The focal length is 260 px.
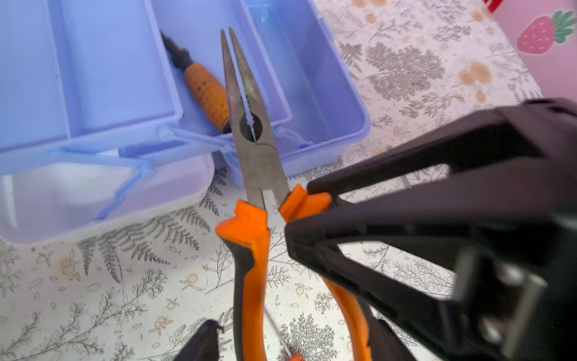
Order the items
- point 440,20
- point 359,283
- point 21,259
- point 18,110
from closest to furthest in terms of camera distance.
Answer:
point 359,283
point 18,110
point 21,259
point 440,20

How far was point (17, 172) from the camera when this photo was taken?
15.6cm

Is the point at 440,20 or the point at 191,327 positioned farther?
the point at 440,20

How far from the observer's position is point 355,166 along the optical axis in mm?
105

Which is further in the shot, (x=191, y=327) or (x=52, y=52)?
(x=191, y=327)

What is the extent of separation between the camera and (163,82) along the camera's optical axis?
191mm

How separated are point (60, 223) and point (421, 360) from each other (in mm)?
378

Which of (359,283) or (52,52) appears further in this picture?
(52,52)

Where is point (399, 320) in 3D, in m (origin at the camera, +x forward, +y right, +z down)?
(0.088, 0.039, 0.045)

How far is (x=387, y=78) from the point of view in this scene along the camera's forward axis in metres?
0.400

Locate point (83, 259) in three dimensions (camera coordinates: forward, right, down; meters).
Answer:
(0.245, -0.188, 0.068)

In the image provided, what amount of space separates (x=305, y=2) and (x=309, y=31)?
31mm

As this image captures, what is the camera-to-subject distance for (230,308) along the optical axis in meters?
0.253

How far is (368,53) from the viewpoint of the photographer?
0.411m

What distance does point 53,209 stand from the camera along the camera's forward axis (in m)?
0.248

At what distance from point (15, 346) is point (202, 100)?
24.0 cm

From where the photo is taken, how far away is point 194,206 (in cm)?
28.0

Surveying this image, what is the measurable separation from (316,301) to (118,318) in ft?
0.601

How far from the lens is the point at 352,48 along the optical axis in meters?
0.407

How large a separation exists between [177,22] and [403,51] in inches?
13.71

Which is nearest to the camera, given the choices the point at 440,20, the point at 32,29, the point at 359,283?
the point at 359,283

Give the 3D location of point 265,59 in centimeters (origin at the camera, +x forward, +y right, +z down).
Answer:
(23.5, -2.0, -10.1)

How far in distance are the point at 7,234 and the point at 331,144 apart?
0.261 m
